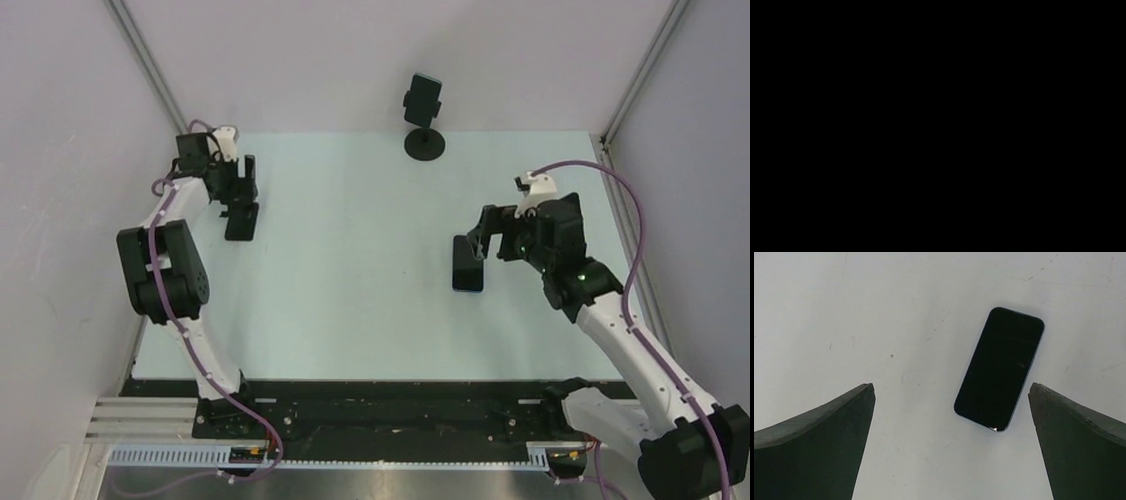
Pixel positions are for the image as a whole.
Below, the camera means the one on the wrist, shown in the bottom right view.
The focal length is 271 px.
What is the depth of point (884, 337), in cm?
38.6
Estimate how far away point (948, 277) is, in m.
0.380
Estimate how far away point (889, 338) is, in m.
0.384
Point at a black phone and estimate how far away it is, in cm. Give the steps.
Location: (999, 369)
Edge pixels: (978, 423), (1019, 313)
Span in pixels = √((1019 - 978)² + (423 - 313)²) = 117 px
Physical span ≈ 14.5 cm
Depth = focal length · physical span / span in pixels = 271 · 14.5 / 117 = 33.6 cm
